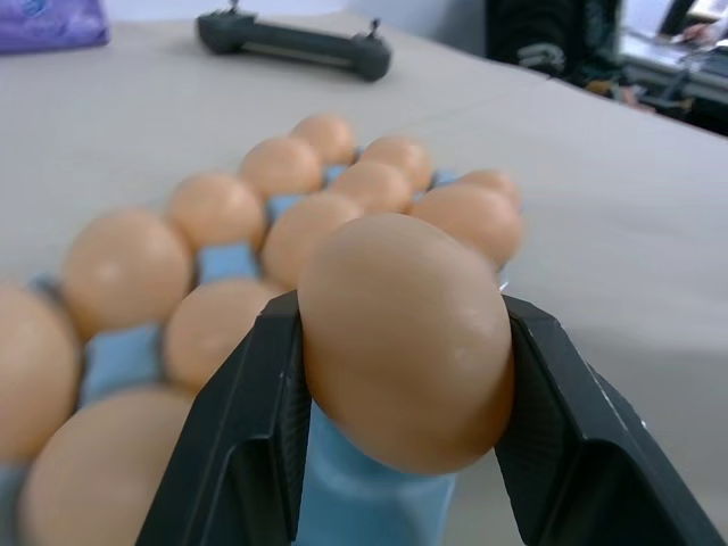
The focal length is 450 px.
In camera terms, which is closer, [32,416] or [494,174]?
[32,416]

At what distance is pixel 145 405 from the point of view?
0.098 m

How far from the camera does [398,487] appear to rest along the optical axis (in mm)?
106

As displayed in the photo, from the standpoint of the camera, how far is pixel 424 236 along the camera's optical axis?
8.4 cm

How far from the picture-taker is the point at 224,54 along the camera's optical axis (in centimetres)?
50.2

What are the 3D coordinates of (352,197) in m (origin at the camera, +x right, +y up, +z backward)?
(-0.004, 0.033, -0.193)

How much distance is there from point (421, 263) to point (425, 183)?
16.2 cm

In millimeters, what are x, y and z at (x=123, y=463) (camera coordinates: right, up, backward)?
(-47, -38, -88)

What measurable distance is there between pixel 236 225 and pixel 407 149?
11.6 centimetres

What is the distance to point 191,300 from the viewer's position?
12.9 centimetres

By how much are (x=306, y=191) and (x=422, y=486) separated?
139mm

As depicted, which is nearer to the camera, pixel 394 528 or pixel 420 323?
pixel 420 323

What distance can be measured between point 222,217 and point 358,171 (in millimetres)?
69

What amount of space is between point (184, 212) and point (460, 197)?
109 mm

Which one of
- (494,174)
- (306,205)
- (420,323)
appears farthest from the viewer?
(494,174)

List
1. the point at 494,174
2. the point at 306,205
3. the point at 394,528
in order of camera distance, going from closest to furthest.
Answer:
the point at 394,528 → the point at 306,205 → the point at 494,174

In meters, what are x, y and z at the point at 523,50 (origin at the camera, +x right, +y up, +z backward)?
(0.352, 0.483, -0.958)

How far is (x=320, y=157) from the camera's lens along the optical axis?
0.245m

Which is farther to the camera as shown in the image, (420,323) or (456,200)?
(456,200)

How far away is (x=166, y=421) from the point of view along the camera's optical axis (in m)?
0.095

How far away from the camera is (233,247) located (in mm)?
161

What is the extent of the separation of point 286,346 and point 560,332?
0.154ft

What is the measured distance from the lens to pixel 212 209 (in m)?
0.165
